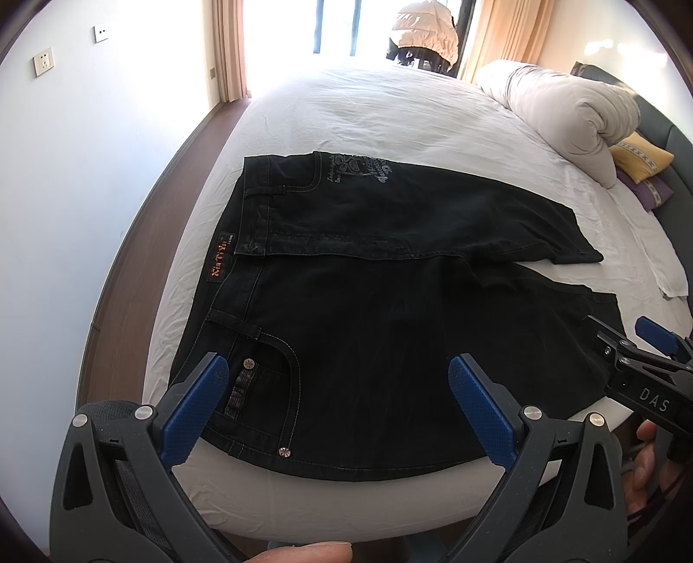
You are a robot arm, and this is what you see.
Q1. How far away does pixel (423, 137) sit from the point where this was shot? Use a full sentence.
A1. The depth of pixel (423, 137) is 57.8 cm.

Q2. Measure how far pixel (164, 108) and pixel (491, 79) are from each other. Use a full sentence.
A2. The estimated distance from pixel (491, 79) to pixel (164, 108) is 192.1 cm.

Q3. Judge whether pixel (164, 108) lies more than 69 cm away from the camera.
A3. Yes

